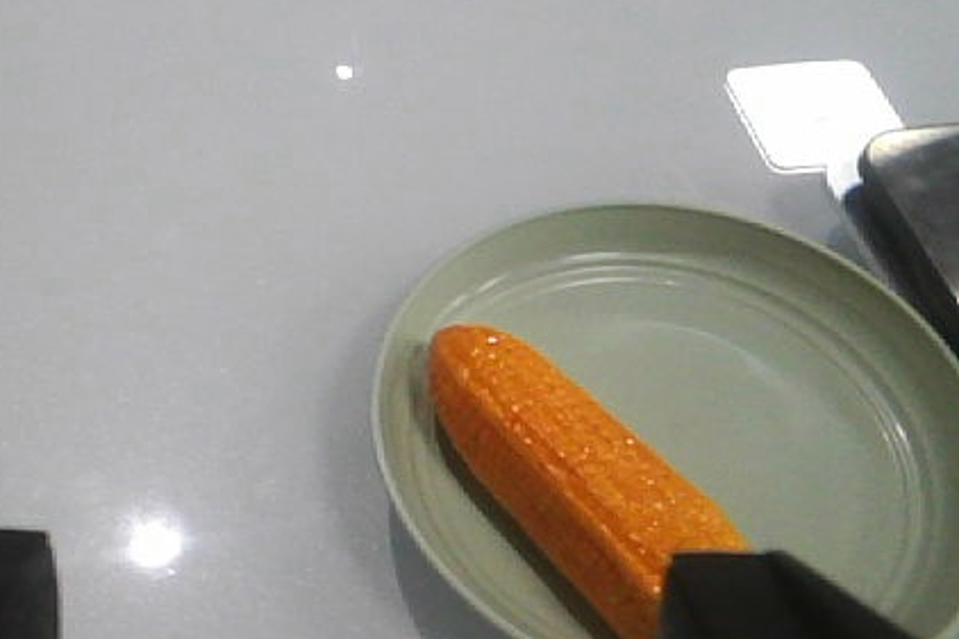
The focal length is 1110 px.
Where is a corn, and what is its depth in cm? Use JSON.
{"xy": [596, 496], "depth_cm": 31.9}
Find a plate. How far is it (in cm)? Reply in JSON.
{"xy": [791, 387], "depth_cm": 38.9}
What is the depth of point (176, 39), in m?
0.525
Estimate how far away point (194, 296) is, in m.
0.422
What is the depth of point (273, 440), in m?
0.381
